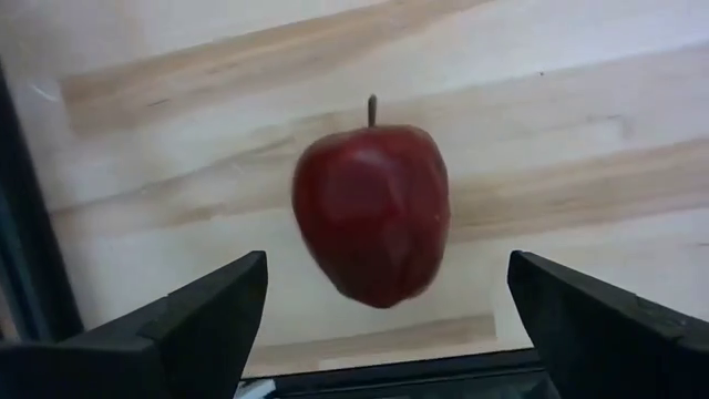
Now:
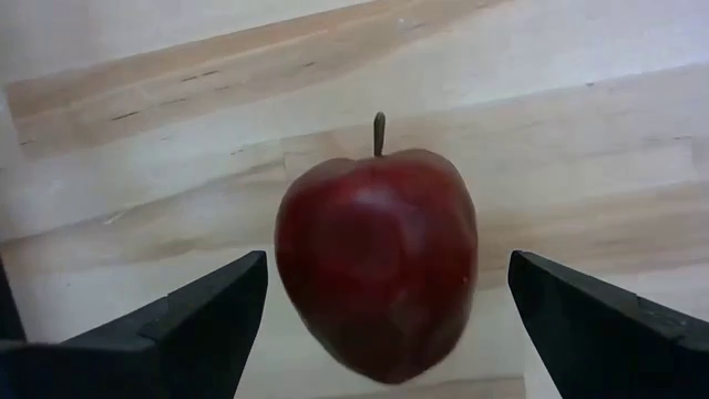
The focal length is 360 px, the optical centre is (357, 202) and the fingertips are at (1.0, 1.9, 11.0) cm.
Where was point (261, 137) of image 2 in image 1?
[273, 120]
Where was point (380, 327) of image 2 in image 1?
[374, 258]
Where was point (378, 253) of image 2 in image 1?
[372, 198]
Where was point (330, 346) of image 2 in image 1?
[337, 278]
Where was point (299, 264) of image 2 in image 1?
[312, 214]
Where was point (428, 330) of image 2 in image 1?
[409, 260]
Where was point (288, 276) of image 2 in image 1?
[304, 224]
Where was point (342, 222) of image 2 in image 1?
[345, 176]
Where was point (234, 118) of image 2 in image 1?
[250, 103]
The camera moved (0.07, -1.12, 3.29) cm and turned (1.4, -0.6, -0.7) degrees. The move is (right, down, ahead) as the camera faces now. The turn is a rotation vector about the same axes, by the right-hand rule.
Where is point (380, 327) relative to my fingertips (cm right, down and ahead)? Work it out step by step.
In image 1: (374, 258)
Lens distortion: small
With the camera's turn undone = (374, 258) rotated by (-1.4, 0.6, 0.7) degrees = (377, 267)
Disparity in y = 267 - 327 = -60 px
Pixels from centre = 267 - 202 = 65 px
Depth = (focal length * move down - pixels from centre * move ahead) / disparity = (360 * (-1.12) - 65 * 3.29) / (-60) = (-403.2 - 213.85) / (-60) = -617.05 / (-60) = 10.3 cm
Right of the camera = (x - centre x) * depth / focal length = (380 - 357) * 10.3 / 360 = 0.7 cm
Down from the camera = (y - centre y) * depth / focal length = (327 - 202) * 10.3 / 360 = 3.6 cm
From the fingertips = (right, down, depth) - fingertips = (0.7, 3.6, 10.3) - (1.0, 1.9, 11.0) = (-0.3, 1.7, -0.7) cm
Between the fingers? maybe
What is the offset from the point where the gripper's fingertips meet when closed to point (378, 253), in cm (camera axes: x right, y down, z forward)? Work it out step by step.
In image 1: (372, 198)
Lens distortion: small
With the camera's turn undone = (372, 198) rotated by (-1.4, 0.6, 0.7) degrees = (376, 207)
Disparity in y = 207 - 253 = -46 px
Pixels from centre = 207 - 202 = 5 px
Depth = (focal length * move down - pixels from centre * move ahead) / disparity = (360 * (-1.12) - 5 * 3.29) / (-46) = (-403.2 - 16.45) / (-46) = -419.65 / (-46) = 9.1 cm
Right of the camera = (x - centre x) * depth / focal length = (378 - 357) * 9.1 / 360 = 0.5 cm
Down from the camera = (y - centre y) * depth / focal length = (253 - 202) * 9.1 / 360 = 1.3 cm
From the fingertips = (right, down, depth) - fingertips = (0.5, 1.3, 9.1) - (1.0, 1.9, 11.0) = (-0.5, -0.6, -1.9) cm
Between the fingers? maybe
